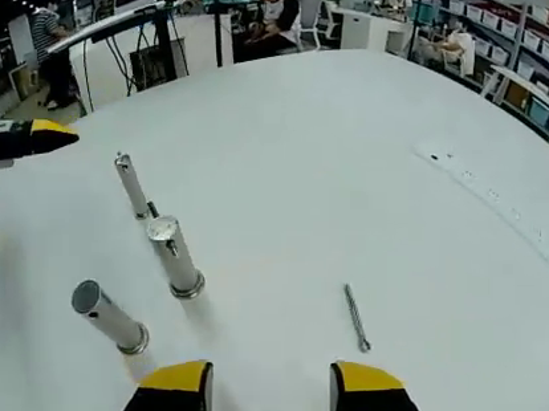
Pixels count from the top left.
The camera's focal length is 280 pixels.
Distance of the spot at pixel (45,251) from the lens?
0.21 metres
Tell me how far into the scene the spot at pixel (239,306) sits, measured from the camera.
0.18 metres
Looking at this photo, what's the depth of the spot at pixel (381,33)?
2.71 metres
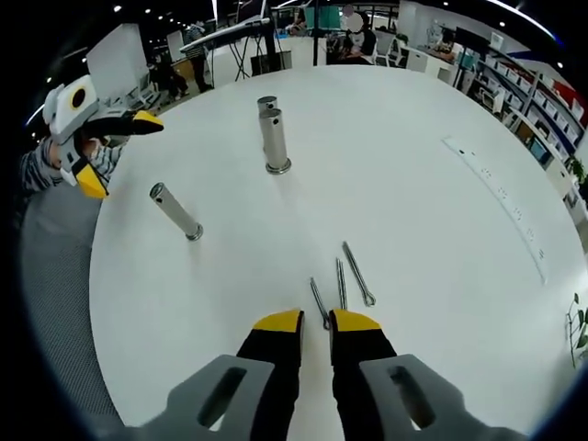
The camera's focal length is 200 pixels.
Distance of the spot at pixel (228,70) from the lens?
1.30 metres
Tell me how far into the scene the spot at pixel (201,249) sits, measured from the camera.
0.15 metres
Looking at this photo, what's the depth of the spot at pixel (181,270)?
0.14 metres
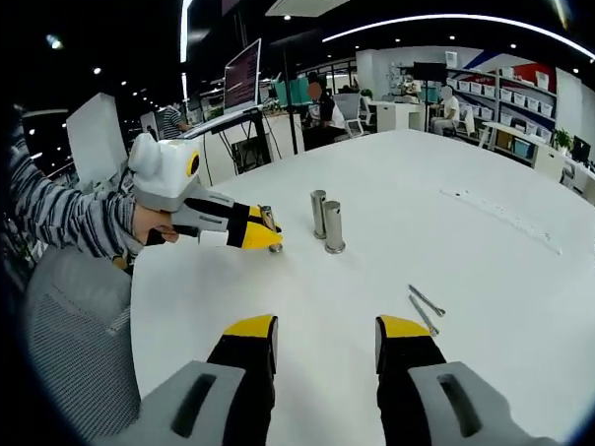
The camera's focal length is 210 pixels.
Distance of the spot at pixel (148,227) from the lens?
0.19 metres
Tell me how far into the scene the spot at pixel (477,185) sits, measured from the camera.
0.34 metres
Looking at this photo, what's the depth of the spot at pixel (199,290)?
0.24 metres
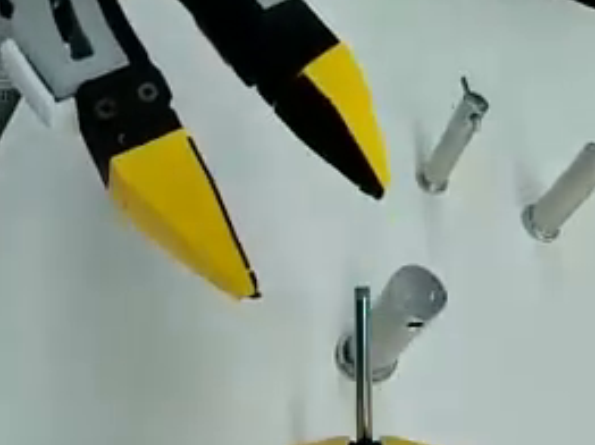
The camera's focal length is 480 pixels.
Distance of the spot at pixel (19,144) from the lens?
0.24 metres
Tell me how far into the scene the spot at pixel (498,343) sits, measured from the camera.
0.21 metres
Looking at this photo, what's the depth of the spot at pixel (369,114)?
0.15 metres
